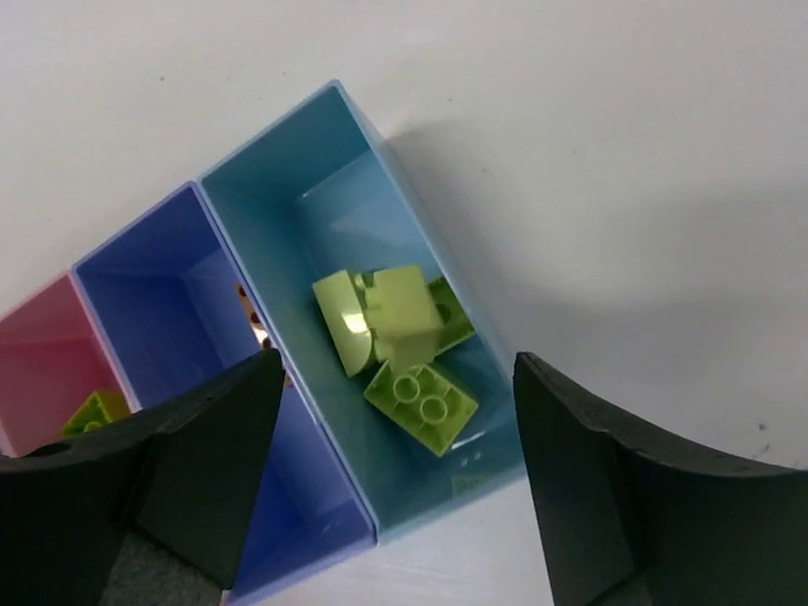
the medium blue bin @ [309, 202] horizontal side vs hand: left
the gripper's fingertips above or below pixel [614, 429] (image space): above
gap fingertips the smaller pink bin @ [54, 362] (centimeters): 23.0
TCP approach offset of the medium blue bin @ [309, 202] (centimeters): 13.4
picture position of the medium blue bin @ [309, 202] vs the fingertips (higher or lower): higher
